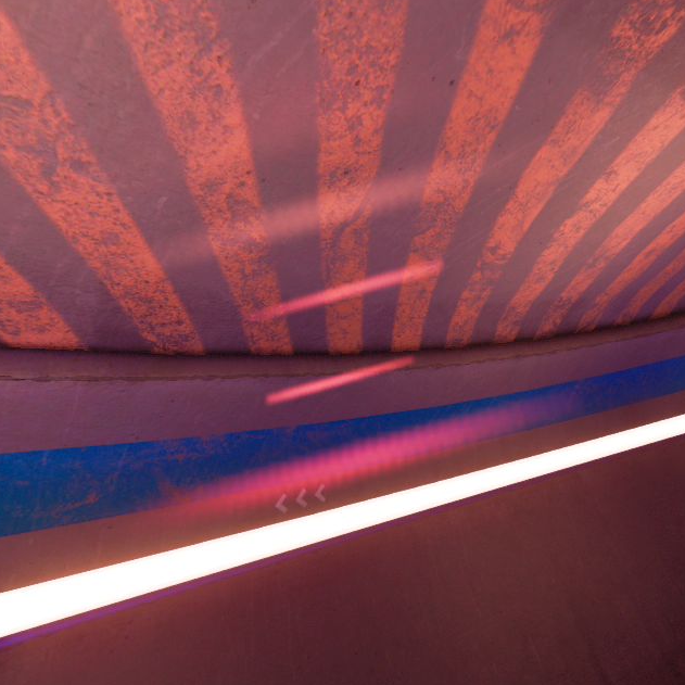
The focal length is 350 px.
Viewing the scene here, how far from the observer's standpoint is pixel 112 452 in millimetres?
6554

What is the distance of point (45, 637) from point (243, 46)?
9.26m

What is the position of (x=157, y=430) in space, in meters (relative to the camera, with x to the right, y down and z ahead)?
(-3.61, 1.72, 6.79)

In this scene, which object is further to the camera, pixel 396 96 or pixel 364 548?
pixel 364 548

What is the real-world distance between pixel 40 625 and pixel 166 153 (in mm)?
8358

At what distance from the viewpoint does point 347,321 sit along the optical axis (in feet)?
25.1

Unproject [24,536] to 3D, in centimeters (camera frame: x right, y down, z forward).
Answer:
(-553, 338, 603)

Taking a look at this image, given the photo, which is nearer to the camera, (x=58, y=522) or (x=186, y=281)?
(x=186, y=281)

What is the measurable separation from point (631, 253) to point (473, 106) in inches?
282

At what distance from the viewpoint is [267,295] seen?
20.7ft

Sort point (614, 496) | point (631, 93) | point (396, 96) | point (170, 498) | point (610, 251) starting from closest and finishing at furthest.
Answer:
point (396, 96)
point (631, 93)
point (170, 498)
point (610, 251)
point (614, 496)

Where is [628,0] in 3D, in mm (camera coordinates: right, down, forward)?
(2921, -3499, 3555)

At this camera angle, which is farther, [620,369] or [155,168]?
[620,369]

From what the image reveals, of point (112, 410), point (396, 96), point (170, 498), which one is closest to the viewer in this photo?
point (396, 96)

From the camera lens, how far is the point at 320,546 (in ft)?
29.1

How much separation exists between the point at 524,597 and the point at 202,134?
13195 mm

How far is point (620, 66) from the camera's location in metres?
4.22

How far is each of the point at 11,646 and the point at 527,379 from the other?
43.5 ft

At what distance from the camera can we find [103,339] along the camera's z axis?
5735 millimetres

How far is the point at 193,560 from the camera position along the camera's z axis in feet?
25.6

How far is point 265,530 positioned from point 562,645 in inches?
346

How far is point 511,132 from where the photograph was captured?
4734 millimetres

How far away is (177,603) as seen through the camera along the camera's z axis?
278 inches
